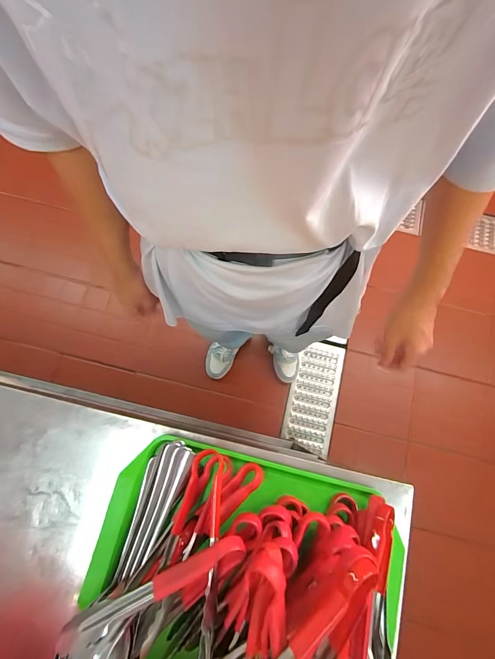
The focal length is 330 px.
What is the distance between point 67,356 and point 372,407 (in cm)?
119.5

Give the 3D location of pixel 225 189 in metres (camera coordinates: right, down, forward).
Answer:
(-0.017, -0.107, 0.253)

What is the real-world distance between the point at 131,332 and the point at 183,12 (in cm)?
127.6

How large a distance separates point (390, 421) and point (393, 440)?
7.2 cm

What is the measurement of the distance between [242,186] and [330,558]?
1.345 feet

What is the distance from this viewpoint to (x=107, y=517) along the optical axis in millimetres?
468

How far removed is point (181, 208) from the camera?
26.9 centimetres

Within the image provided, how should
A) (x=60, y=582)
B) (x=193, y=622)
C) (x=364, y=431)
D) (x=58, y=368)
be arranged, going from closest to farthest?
1. (x=193, y=622)
2. (x=60, y=582)
3. (x=58, y=368)
4. (x=364, y=431)

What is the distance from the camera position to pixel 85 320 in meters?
1.31

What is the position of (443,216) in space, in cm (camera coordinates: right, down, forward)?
(23.2, -13.4, 39.4)

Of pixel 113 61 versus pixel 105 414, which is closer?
pixel 113 61

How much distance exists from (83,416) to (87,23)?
489 mm

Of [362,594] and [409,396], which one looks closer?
[362,594]

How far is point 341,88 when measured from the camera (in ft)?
0.60

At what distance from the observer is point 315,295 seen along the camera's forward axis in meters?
0.42

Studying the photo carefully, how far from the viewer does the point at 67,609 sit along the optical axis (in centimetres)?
46.5

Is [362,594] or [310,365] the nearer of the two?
[362,594]

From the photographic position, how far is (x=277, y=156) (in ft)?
0.74

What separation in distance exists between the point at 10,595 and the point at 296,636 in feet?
1.37

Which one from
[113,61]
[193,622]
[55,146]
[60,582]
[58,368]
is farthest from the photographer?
[58,368]

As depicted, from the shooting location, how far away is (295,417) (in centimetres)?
128.2

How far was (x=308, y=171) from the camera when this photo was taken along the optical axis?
9.04 inches

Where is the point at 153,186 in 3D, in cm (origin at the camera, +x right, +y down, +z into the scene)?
(-7.1, -10.9, 25.3)
